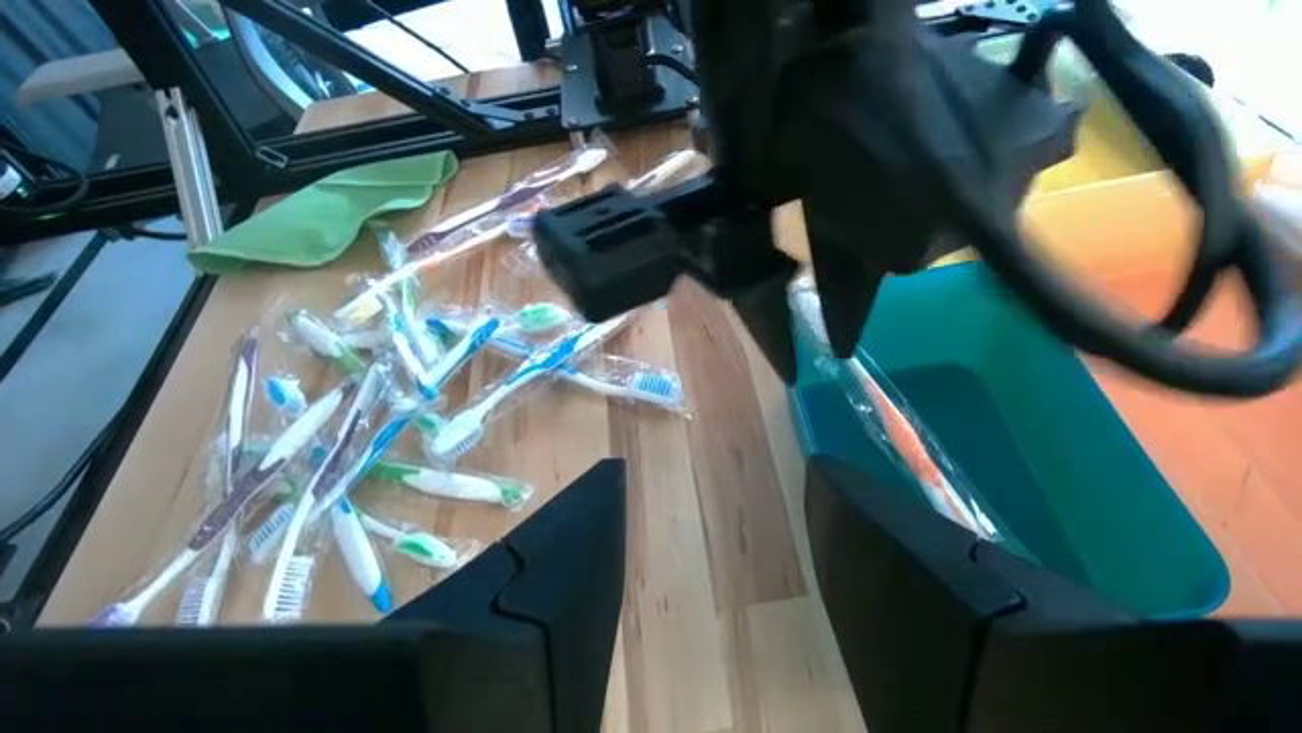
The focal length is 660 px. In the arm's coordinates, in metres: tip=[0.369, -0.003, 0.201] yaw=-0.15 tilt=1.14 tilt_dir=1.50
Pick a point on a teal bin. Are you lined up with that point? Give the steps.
Teal bin: pixel (1083, 505)
Spot straight below the gripper: below the image
Error right in the image ≈ 0.145 m
Error up in the image ≈ 0.095 m
Image right, in the arm's axes = (cos(yaw), sin(yaw)) = (cos(-0.15), sin(-0.15)) = (0.989, -0.149)
Image up, in the arm's axes = (-sin(yaw), cos(yaw)) = (0.149, 0.989)
Move = error right * image right + error up * image up = 0.145 * (0.989, -0.149) + 0.095 * (0.149, 0.989) = (0.158, 0.072) m
New position = tip + move = (0.369, -0.003) + (0.158, 0.072) = (0.527, 0.069) m
Distance to move = sqrt(0.158^2 + 0.072^2) = 0.174 m
Lined up (within 0.02 m)? 0.174 >= 0.02, so no
